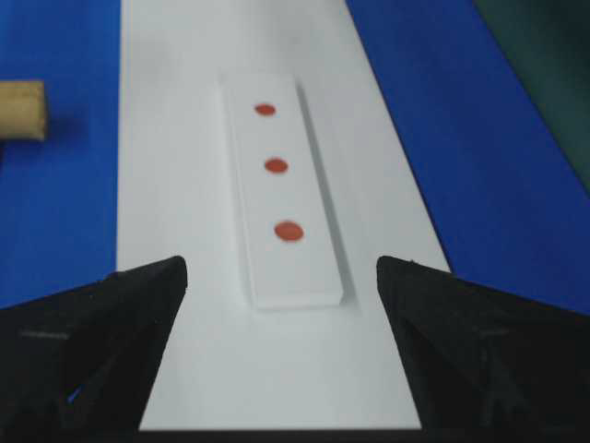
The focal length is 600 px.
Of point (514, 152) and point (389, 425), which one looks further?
point (514, 152)

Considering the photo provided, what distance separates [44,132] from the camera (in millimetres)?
449

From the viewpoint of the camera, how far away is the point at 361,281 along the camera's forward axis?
0.410 metres

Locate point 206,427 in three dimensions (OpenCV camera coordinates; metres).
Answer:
(-0.048, 0.111, 0.336)

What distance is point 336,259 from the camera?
418 mm

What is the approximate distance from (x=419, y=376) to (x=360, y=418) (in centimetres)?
22.7

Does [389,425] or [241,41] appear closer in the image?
[389,425]

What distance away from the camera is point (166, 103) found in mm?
497

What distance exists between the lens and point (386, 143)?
497 mm

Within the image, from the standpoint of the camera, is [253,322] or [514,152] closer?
[253,322]

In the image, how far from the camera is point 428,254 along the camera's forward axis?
430 millimetres

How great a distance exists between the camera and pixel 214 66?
21.02 inches

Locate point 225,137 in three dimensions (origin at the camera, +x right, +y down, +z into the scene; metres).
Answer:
(-0.053, -0.075, 0.480)

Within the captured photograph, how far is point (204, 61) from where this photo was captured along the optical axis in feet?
1.763

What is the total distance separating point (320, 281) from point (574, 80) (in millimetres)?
338

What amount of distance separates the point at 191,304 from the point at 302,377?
8.5cm

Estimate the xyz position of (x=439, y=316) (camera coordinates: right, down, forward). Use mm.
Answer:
(28, 16, 113)

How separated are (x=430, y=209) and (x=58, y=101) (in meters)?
0.309

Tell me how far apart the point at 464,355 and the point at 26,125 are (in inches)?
16.28

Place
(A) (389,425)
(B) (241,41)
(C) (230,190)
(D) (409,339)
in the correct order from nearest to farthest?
(D) (409,339) → (A) (389,425) → (C) (230,190) → (B) (241,41)

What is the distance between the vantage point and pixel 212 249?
0.412 metres

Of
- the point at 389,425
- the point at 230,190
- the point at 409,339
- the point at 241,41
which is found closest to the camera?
the point at 409,339

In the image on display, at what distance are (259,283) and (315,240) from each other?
0.053m
